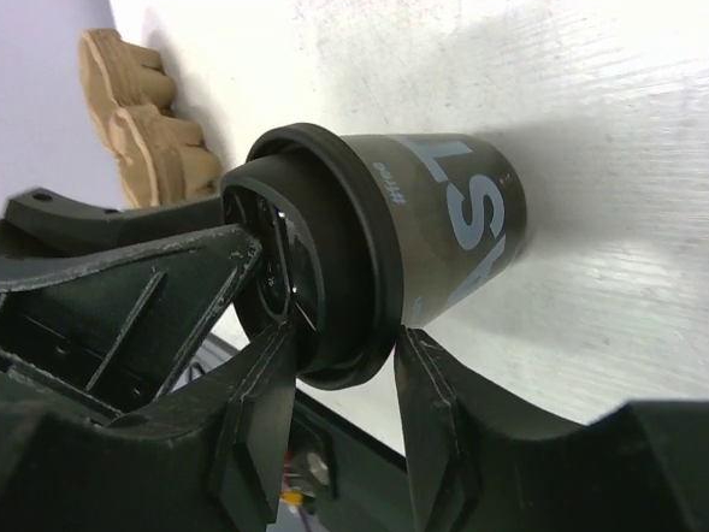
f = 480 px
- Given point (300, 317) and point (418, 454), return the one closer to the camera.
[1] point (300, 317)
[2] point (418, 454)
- [2]
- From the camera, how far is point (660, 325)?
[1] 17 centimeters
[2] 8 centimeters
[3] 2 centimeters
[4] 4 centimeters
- [1]
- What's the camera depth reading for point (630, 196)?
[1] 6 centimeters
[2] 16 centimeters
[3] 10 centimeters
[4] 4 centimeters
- [2]
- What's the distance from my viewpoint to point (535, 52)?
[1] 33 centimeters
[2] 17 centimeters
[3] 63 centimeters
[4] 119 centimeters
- [2]
